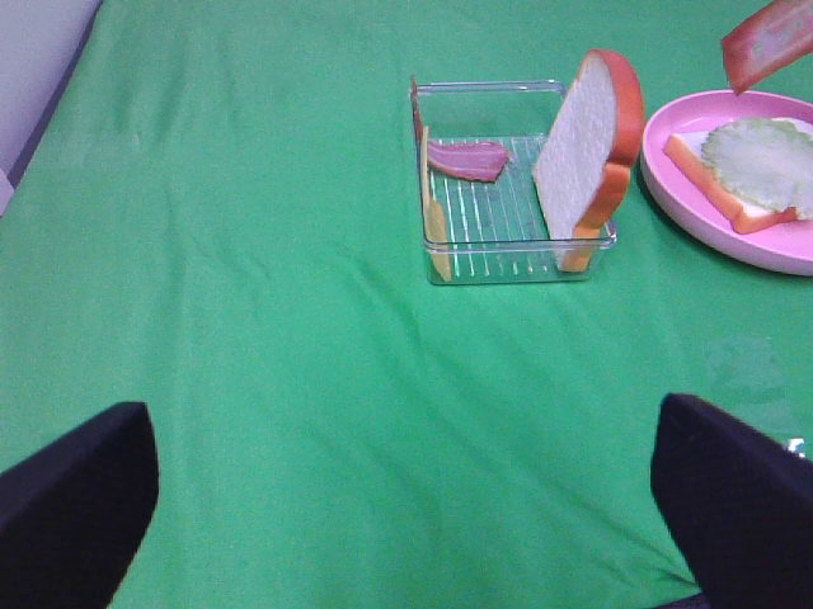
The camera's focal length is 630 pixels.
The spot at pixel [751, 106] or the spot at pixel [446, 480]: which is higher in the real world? The spot at pixel [751, 106].
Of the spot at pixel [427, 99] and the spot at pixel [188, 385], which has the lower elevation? The spot at pixel [188, 385].
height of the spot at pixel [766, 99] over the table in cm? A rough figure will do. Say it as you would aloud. Three centimetres.
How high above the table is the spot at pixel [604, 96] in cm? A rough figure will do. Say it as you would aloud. Thirteen centimetres.
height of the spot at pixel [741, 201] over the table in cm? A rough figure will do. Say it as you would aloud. Three centimetres.
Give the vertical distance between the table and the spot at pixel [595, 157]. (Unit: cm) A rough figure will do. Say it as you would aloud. Ten centimetres.
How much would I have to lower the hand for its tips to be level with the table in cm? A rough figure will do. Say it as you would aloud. Twenty-five centimetres.
